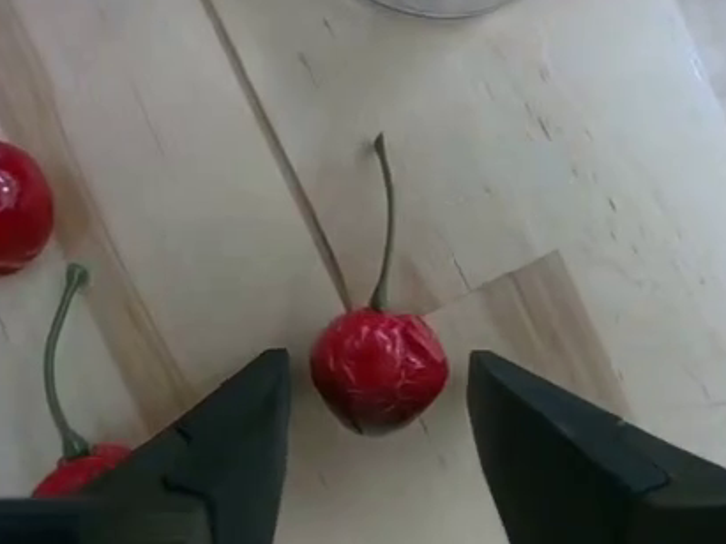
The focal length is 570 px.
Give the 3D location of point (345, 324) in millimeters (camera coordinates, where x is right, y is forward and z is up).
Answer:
(-3, 102, -9)

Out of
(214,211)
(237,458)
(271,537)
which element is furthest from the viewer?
(214,211)

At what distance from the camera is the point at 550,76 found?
116mm

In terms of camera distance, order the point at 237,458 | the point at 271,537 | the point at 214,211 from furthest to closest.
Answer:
the point at 214,211 > the point at 271,537 > the point at 237,458

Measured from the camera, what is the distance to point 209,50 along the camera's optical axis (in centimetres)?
10.7

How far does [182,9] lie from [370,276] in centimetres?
6.1

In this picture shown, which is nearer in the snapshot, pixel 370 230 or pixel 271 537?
pixel 271 537

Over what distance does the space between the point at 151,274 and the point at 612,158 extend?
0.093 metres

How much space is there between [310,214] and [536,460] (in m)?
0.058

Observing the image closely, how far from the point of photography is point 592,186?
0.117 metres

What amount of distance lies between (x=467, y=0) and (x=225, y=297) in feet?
0.244

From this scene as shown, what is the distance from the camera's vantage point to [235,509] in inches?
2.59

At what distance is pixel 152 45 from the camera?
0.106 m

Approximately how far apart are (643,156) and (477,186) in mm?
35

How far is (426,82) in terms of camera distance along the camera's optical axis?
11.3 centimetres

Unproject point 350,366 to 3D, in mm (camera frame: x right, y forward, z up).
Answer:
(-2, 98, -16)

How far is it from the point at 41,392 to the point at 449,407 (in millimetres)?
77

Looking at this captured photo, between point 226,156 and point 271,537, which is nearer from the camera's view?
point 271,537

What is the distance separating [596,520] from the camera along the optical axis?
0.067m

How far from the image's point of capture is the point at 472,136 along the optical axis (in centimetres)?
11.4

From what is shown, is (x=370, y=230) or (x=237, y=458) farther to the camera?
(x=370, y=230)

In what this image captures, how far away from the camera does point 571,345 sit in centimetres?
11.6

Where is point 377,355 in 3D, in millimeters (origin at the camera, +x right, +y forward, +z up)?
(2, 97, -14)
